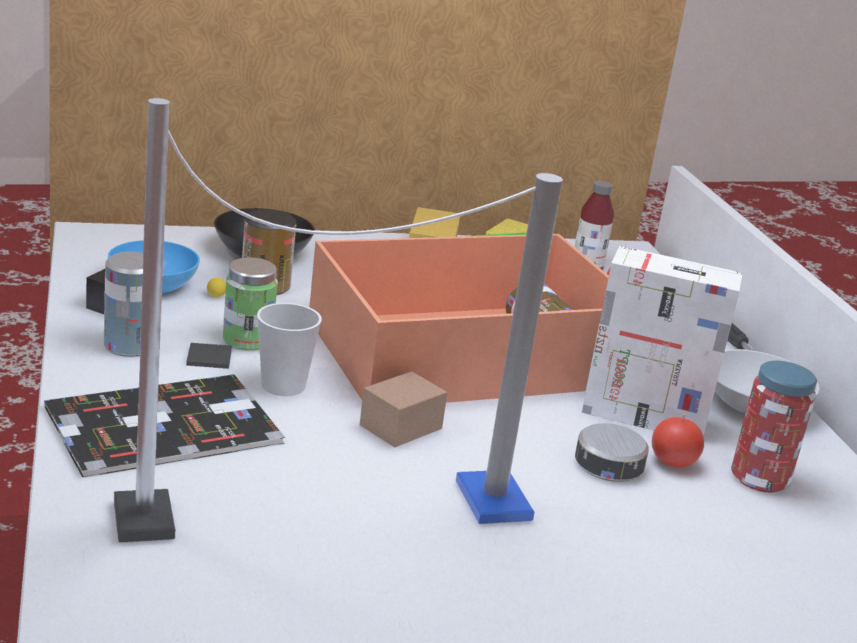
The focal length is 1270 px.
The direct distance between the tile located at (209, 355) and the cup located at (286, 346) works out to 15 centimeters.
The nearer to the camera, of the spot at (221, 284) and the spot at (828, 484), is the spot at (828, 484).
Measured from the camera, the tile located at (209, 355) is 165 centimeters away.
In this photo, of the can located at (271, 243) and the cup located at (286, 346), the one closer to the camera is the cup.
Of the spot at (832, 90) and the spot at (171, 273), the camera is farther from the spot at (832, 90).
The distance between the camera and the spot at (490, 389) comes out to 164 centimeters.
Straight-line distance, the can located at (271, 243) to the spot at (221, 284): 9 centimeters.
